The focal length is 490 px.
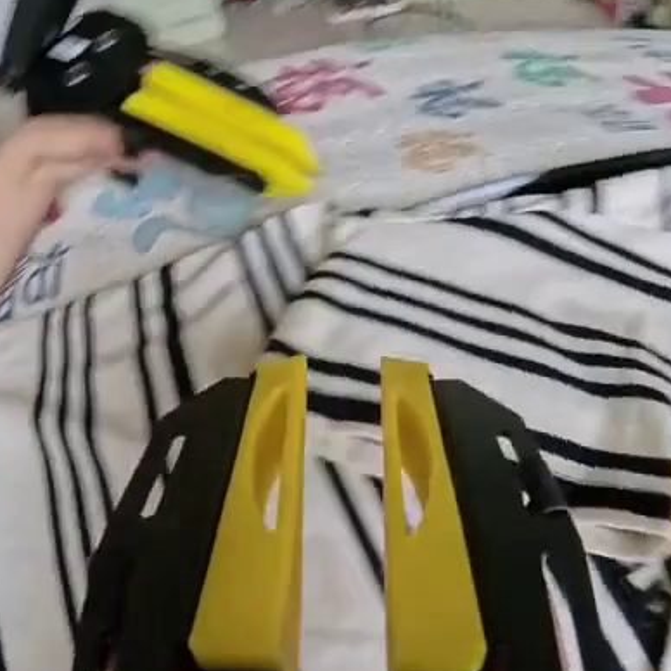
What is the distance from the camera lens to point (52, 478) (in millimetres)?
274

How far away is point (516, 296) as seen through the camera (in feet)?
1.017

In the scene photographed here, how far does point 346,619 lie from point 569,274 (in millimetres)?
262

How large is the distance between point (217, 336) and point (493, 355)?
185 millimetres

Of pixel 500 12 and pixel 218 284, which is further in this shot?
pixel 500 12

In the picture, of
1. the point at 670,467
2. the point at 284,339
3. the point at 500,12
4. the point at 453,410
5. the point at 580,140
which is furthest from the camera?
the point at 500,12

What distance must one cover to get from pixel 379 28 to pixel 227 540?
2.517 m

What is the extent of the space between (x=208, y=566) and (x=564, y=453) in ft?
0.754

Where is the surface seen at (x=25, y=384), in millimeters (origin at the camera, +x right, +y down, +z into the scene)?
(-240, 34, 331)

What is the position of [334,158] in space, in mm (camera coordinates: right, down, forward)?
(-1, -179, 477)

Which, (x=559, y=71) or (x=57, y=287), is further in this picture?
(x=559, y=71)

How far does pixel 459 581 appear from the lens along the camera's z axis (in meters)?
0.065

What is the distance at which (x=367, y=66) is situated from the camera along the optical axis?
61.2 centimetres

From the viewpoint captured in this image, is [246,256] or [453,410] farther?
[246,256]

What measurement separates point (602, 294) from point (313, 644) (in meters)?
0.281

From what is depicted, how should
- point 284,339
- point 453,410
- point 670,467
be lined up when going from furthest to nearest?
1. point 284,339
2. point 670,467
3. point 453,410

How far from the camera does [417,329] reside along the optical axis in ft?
0.990

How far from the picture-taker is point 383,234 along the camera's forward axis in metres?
0.348

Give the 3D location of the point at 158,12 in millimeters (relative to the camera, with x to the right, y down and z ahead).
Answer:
(-886, -1634, 2086)

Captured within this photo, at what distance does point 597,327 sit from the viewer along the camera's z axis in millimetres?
291

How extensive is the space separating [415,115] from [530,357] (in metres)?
0.352

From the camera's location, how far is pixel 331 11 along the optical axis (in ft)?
7.512

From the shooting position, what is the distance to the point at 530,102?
0.525 metres
